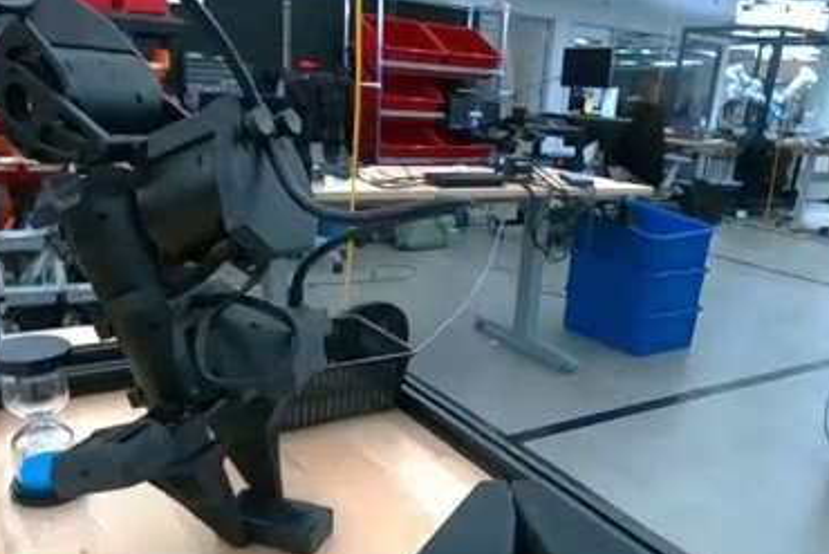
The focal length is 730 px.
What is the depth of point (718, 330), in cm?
371.4
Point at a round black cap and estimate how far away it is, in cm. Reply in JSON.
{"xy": [34, 355], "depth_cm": 42.6}
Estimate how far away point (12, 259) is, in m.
1.985
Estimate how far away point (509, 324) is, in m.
3.462
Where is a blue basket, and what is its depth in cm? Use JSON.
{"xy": [662, 243], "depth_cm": 308.9}
